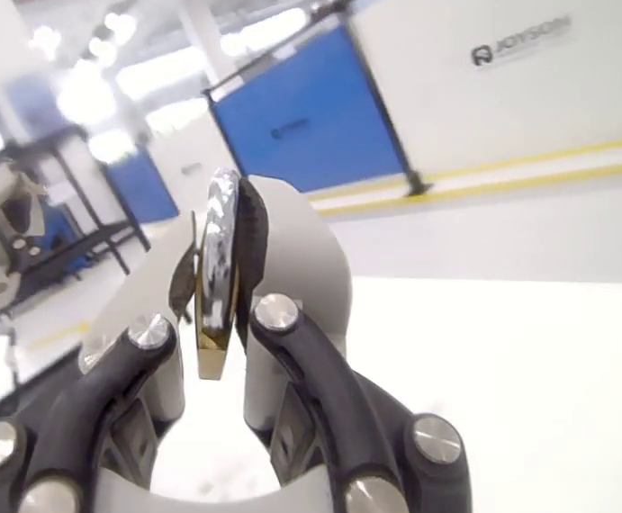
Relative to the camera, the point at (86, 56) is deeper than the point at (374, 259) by 1.84 meters.
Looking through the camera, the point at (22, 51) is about 2.12 meters away.
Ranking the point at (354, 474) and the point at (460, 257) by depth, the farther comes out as the point at (460, 257).
